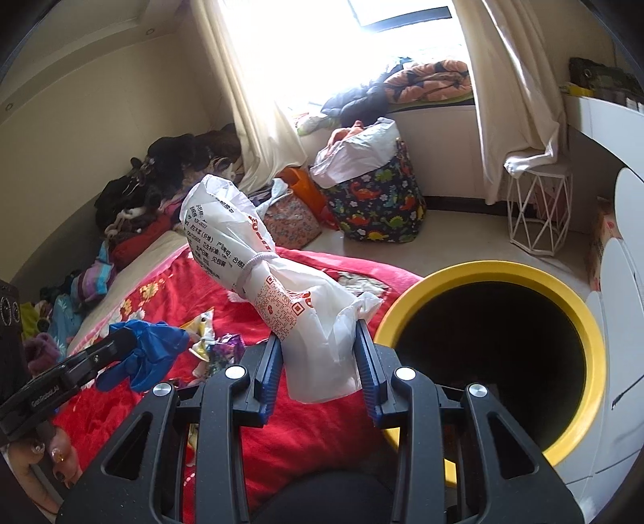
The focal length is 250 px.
The distance from the camera to the surface at 184,150 comes out to 1.45 m.
The depth of the surface at 169,155 is 1.45 m.
The segment joining the surface at 169,155 and the surface at 271,254 has a length of 1.89 m.
In the real scene, the surface at 271,431 and the surface at 531,258 are separated by 1.21 m, point to point.
Measured from the camera, the surface at 276,225 is 1.47 m away.
The depth of the surface at 271,431 is 0.21 m.
Of the surface at 189,176 and the surface at 271,254, the one sitting further away is the surface at 189,176.
